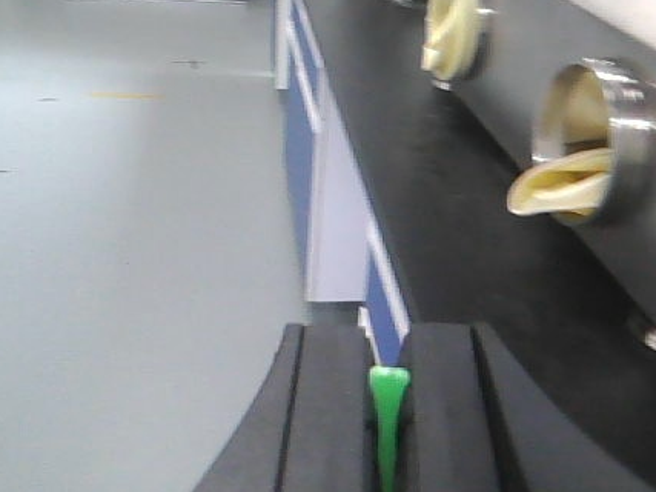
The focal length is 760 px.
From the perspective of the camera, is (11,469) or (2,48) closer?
(11,469)

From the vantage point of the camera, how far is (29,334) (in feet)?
5.717

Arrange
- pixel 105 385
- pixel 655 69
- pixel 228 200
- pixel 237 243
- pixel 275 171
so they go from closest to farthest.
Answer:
1. pixel 655 69
2. pixel 105 385
3. pixel 237 243
4. pixel 228 200
5. pixel 275 171

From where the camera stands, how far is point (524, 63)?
797 millimetres

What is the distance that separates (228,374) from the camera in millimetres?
1664

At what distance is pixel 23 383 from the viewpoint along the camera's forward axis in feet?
5.280

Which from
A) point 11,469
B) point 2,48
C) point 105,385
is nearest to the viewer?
point 11,469

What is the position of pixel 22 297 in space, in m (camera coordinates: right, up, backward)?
(-0.705, -0.115, -1.851)

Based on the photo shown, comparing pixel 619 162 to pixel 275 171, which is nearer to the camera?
pixel 619 162

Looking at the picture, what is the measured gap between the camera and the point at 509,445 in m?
0.088

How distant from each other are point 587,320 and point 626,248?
0.233ft

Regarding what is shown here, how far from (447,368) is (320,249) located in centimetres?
157.9

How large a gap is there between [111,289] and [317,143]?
673 millimetres

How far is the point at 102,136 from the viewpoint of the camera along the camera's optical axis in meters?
2.636

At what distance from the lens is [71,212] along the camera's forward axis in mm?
2189

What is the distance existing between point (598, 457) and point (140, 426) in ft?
5.018

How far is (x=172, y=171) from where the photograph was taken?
2.453 m

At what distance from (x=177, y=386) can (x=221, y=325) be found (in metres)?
0.216

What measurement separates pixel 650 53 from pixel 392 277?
29.7 centimetres

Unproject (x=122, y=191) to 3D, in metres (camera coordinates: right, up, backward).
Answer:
(-0.609, 0.165, -2.312)

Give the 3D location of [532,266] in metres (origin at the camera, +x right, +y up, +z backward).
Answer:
(0.194, -0.020, -0.714)

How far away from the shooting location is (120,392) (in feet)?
5.260

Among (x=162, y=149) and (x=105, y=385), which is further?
(x=162, y=149)
